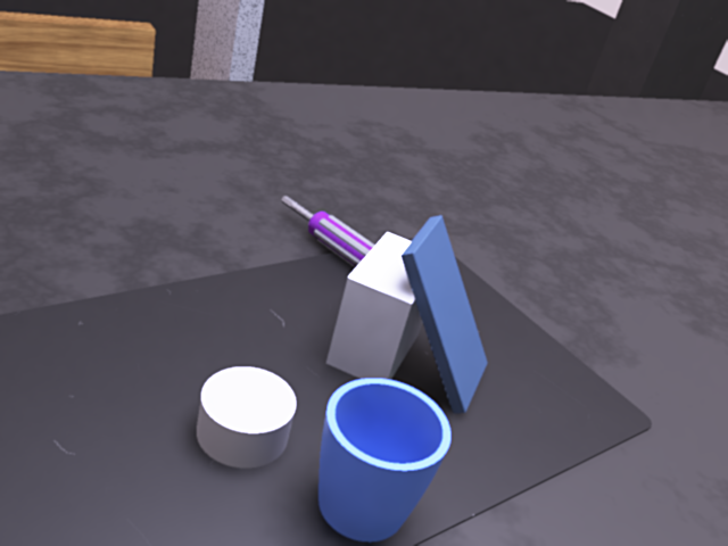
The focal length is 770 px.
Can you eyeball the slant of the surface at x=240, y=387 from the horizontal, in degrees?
0°
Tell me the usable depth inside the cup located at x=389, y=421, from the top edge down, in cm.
4.5 centimetres
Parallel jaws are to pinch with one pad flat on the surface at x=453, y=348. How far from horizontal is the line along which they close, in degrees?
33°
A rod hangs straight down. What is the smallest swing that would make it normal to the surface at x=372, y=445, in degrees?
81°
